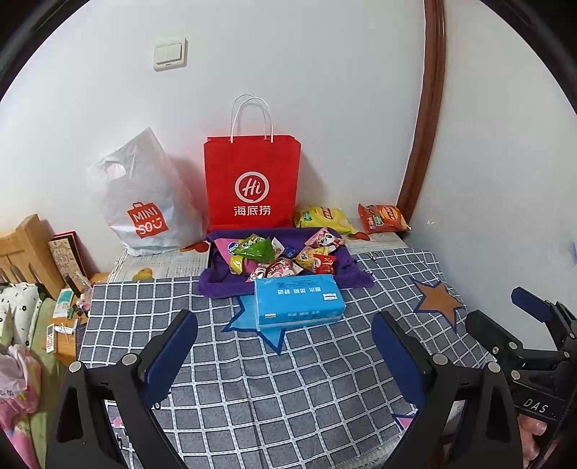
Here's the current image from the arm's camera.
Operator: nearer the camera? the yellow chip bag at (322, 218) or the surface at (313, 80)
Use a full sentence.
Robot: Of the surface at (313, 80) and the yellow chip bag at (322, 218), the one nearer the lens is the surface at (313, 80).
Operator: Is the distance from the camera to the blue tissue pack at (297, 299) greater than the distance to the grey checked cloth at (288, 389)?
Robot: Yep
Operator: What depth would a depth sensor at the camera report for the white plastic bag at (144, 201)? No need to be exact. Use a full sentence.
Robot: The estimated depth of the white plastic bag at (144, 201) from the camera is 430 millimeters.
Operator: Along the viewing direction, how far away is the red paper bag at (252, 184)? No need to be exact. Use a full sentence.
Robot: The camera sees the red paper bag at (252, 184) at a depth of 525 millimeters.
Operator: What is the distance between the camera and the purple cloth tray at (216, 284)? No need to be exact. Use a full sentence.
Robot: The camera is separated from the purple cloth tray at (216, 284) by 415 millimeters.
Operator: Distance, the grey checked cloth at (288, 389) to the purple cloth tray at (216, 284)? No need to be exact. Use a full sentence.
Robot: Between the grey checked cloth at (288, 389) and the purple cloth tray at (216, 284), the distance is 236 millimeters.
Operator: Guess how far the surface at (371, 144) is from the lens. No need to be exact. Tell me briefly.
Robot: The depth of the surface at (371, 144) is 621 millimeters.
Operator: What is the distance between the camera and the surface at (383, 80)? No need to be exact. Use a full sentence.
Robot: Measured from the camera, the surface at (383, 80) is 481 millimeters away.
